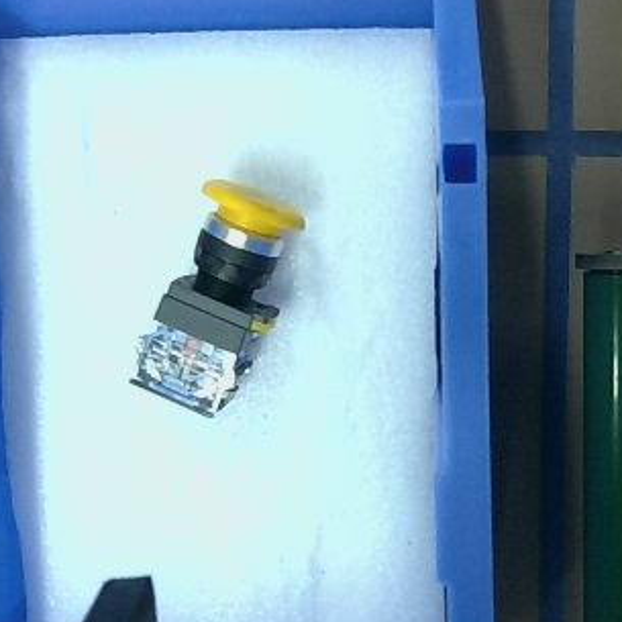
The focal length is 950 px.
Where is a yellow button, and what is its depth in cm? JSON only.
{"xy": [247, 211], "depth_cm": 32.2}
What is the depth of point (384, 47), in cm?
34.9
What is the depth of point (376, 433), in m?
0.35
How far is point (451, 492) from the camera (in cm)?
24.5
